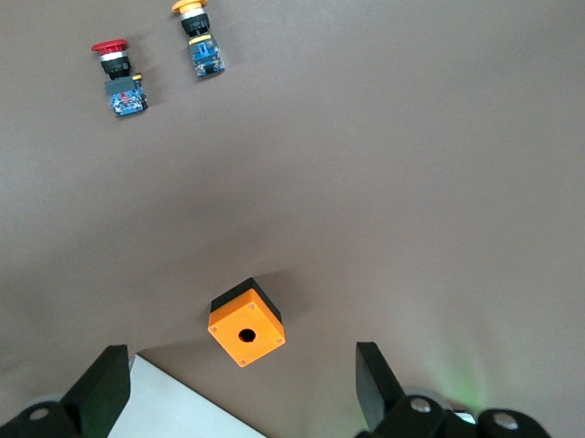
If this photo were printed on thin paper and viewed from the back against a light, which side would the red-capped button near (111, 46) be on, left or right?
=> right
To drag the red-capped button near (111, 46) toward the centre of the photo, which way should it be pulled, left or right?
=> right
